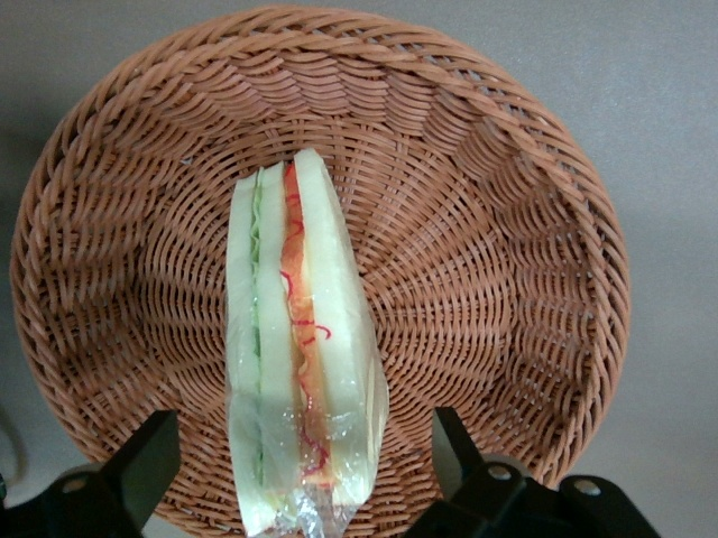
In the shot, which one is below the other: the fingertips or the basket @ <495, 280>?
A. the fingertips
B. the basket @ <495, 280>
A. the fingertips
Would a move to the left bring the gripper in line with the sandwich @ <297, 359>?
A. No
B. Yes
B. Yes
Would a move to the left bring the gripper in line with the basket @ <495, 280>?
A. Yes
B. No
B. No
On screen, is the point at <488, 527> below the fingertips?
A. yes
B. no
A. yes
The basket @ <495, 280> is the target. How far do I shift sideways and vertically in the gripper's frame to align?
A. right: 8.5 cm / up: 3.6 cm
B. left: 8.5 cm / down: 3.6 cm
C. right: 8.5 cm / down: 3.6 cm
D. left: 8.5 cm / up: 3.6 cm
A. right: 8.5 cm / up: 3.6 cm
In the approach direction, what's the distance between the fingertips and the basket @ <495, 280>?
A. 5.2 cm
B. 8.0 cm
B. 8.0 cm
